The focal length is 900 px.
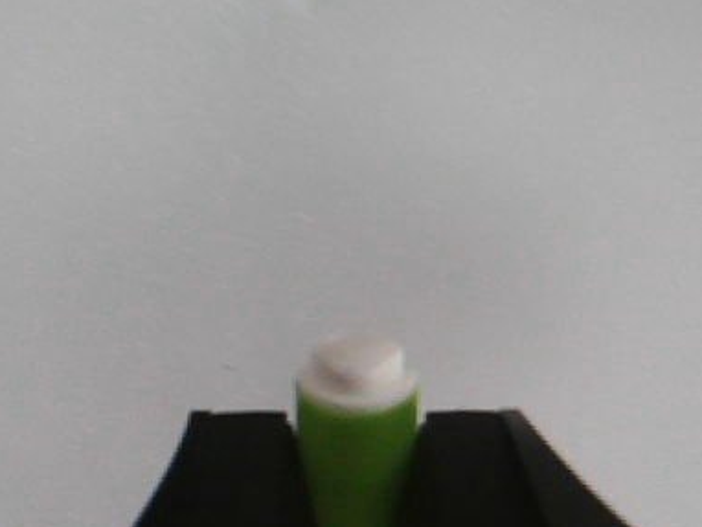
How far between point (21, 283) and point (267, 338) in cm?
7.4

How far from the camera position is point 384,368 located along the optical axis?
0.10 m

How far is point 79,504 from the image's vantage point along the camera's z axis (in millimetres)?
255

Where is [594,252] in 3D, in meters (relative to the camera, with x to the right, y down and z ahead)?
(0.069, -0.003, 0.259)

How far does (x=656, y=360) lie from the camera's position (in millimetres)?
254

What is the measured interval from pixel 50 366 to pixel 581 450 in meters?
0.15

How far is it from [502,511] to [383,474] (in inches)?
0.66

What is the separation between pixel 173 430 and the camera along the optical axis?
25.7 cm

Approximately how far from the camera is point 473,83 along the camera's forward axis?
267 millimetres

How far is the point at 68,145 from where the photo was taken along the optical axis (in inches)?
10.65

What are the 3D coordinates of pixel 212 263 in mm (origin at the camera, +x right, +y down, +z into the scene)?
(-41, 0, 264)

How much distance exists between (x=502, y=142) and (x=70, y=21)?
0.14m

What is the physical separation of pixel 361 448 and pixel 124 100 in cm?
19.4

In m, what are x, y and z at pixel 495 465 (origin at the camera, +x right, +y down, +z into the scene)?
(0.016, 0.023, 0.102)

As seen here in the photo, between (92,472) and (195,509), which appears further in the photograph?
(92,472)

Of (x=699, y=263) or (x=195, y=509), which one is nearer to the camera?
(x=195, y=509)

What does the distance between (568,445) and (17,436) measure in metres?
0.15

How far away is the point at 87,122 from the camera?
0.27m

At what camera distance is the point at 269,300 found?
0.26 metres

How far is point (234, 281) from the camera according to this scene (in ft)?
0.86
